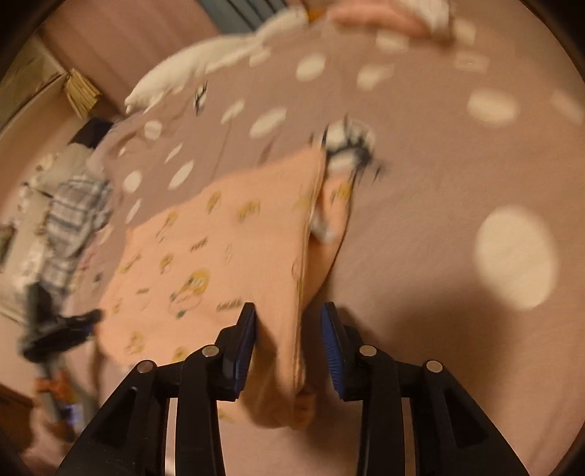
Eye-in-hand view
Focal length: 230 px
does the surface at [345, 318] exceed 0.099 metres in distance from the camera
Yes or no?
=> Yes
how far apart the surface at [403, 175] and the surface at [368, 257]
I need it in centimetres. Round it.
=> 8 centimetres
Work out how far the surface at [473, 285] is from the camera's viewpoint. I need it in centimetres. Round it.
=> 11 centimetres
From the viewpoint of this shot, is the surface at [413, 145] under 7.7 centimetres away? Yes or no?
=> No
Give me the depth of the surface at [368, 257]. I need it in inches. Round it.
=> 6 inches
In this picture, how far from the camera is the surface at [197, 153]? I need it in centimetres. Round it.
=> 43 centimetres
